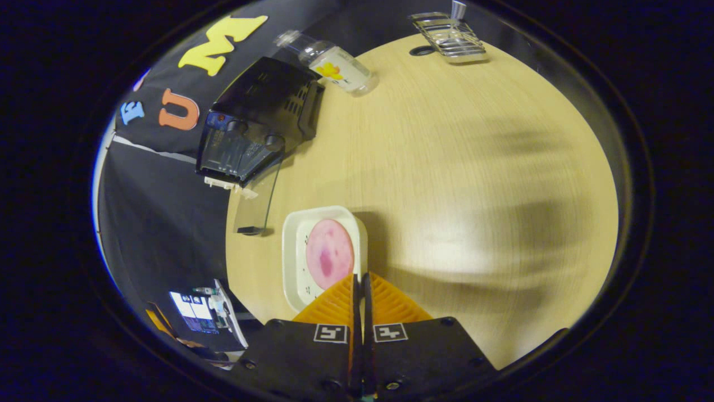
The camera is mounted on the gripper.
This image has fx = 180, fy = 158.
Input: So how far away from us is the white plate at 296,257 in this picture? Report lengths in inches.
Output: Its depth is about 8.2 in.
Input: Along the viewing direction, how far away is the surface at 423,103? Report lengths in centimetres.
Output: It's 19.0 cm away.
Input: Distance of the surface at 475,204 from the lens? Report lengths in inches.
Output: 5.4 in from the camera.
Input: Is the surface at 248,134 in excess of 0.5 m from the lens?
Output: No.
